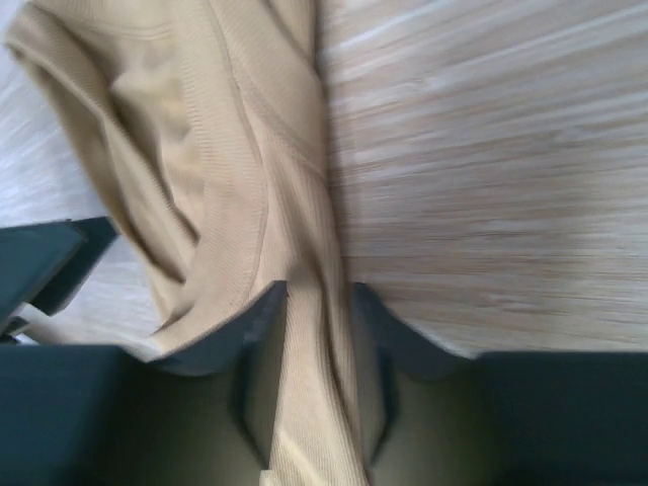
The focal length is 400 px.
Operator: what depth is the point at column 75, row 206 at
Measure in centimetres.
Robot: 30.8 cm
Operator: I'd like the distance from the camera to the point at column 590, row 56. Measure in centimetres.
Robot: 8.8 cm
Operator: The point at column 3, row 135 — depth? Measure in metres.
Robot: 0.373 m
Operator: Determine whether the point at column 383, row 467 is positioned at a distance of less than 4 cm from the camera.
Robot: No
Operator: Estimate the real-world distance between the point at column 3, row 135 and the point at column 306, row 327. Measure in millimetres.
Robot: 392 mm
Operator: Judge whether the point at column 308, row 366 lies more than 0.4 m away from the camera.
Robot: No
